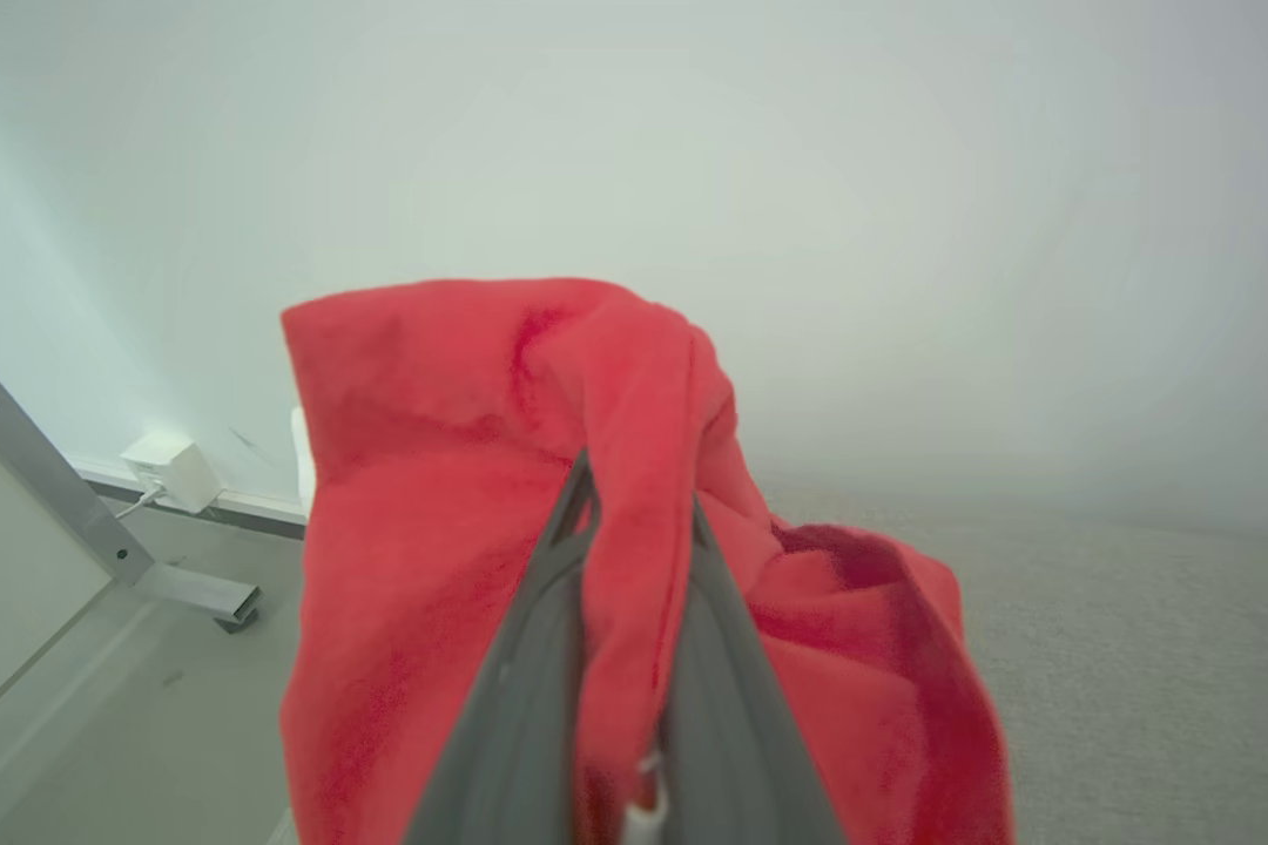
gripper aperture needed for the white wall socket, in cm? ~11.2 centimetres.
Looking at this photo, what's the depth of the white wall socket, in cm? ~67.7 centimetres.
